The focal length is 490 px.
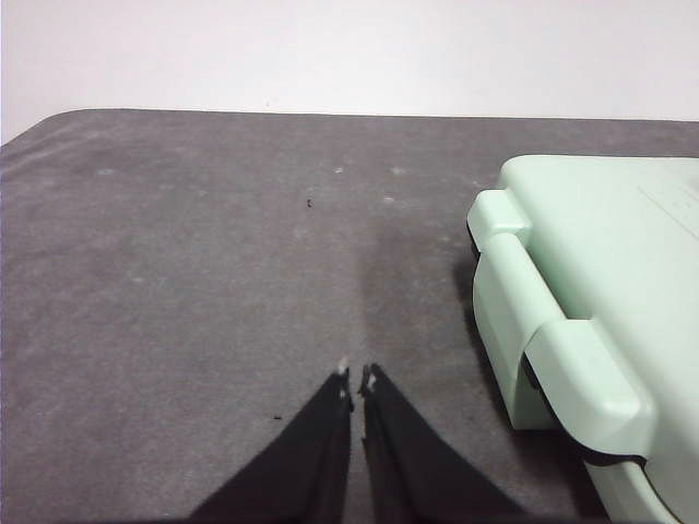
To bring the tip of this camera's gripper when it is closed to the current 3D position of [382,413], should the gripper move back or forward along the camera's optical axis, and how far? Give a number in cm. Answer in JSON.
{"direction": "back", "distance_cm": 3.0}

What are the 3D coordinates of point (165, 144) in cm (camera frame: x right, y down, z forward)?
(-21.9, -13.5, 56.8)

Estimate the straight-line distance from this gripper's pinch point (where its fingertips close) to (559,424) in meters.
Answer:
0.10

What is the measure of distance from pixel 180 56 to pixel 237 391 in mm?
520

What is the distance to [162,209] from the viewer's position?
0.44 meters

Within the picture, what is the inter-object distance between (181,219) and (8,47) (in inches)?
16.46

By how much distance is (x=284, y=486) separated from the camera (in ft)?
0.24

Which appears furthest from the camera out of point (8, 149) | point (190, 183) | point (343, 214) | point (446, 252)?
point (8, 149)

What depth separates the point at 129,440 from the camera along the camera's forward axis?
0.24 meters

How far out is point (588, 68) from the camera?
66.7 centimetres

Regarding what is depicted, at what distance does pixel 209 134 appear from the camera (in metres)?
0.60

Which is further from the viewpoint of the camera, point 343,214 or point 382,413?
point 343,214

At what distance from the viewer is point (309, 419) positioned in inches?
3.63

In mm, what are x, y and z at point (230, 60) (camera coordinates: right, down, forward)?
(-163, -260, 641)

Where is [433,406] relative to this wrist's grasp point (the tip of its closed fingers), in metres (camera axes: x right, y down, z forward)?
(0.039, 0.047, 0.141)

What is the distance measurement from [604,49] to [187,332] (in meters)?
0.64

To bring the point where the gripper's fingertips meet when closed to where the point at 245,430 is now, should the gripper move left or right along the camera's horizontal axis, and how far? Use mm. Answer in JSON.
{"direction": "left", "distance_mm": 57}

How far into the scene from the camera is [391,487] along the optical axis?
81 millimetres

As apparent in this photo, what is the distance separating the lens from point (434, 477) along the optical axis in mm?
74

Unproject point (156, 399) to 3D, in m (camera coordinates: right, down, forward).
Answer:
(-0.106, 0.072, 0.263)

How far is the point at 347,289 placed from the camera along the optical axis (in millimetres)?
349

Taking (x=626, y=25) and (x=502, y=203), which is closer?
(x=502, y=203)

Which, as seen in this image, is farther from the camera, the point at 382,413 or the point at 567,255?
the point at 567,255

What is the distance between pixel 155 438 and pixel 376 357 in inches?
4.90

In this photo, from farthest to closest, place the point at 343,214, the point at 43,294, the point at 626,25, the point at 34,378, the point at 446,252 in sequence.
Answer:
1. the point at 626,25
2. the point at 343,214
3. the point at 446,252
4. the point at 43,294
5. the point at 34,378

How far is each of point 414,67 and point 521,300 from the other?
511mm

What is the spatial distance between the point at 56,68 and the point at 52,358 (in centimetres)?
51.0
